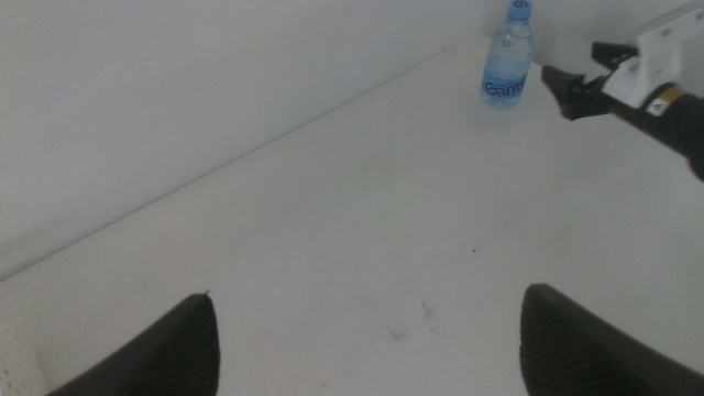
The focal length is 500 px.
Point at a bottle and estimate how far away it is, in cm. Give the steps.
Pixel: (508, 66)
Endpoints: (490, 48), (531, 58)
Span in pixels = sqrt((531 - 490)**2 + (58 - 48)**2) = 42 px
Actual span ~ 6.3 cm
Depth = focal length * actual span / span in pixels = 500 * 6.3 / 42 = 75.0 cm
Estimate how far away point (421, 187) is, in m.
0.702
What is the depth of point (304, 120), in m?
0.800
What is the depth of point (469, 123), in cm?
77.8
